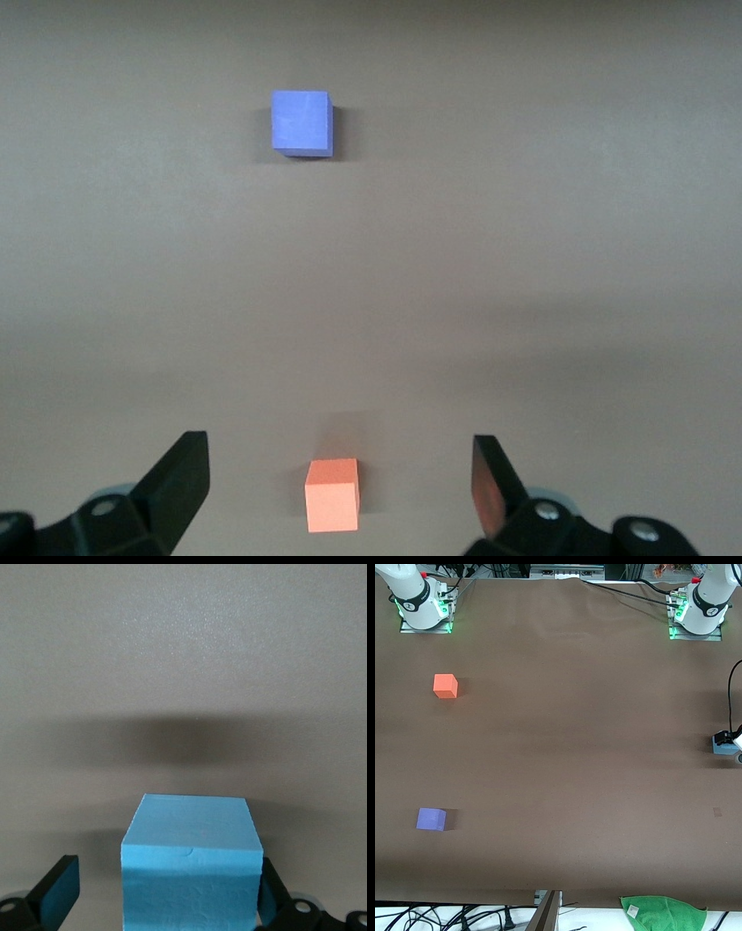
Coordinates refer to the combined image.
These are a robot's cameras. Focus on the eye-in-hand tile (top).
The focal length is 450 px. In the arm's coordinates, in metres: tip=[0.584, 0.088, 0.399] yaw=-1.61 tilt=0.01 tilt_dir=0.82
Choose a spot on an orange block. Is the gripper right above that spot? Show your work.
Orange block: at (333, 495)
Going straight down, the gripper lands at: (364, 292)
Offset right in the image ≈ -0.042 m
Offset up in the image ≈ -0.240 m
Image right, in the arm's axes = (cos(yaw), sin(yaw)) = (cos(-1.61), sin(-1.61)) = (-0.039, -0.999)
Image up, in the arm's axes = (-sin(yaw), cos(yaw)) = (0.999, -0.039)
Move = offset right × image right + offset up × image up = -0.042 × (-0.039, -0.999) + (-0.240) × (0.999, -0.039) = (-0.238, 0.051) m
Goal = tip + move = (0.584, 0.088) + (-0.238, 0.051) = (0.346, 0.139) m
Distance to move = √((-0.238)² + 0.051²) = 0.243 m
Lined up (within 0.02 m)? 0.243 ≥ 0.02, so no
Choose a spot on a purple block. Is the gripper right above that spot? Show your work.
Purple block: at (303, 123)
Going straight down, the gripper lands at: (364, 292)
Offset right in the image ≈ -0.062 m
Offset up in the image ≈ 0.192 m
Image right, in the arm's axes = (cos(yaw), sin(yaw)) = (cos(-1.61), sin(-1.61)) = (-0.039, -0.999)
Image up, in the arm's axes = (-sin(yaw), cos(yaw)) = (0.999, -0.039)
Move = offset right × image right + offset up × image up = -0.062 × (-0.039, -0.999) + 0.192 × (0.999, -0.039) = (0.194, 0.054) m
Goal = tip + move = (0.584, 0.088) + (0.194, 0.054) = (0.778, 0.142) m
Distance to move = √(0.194² + 0.054²) = 0.201 m
Lined up (within 0.02 m)? 0.201 ≥ 0.02, so no
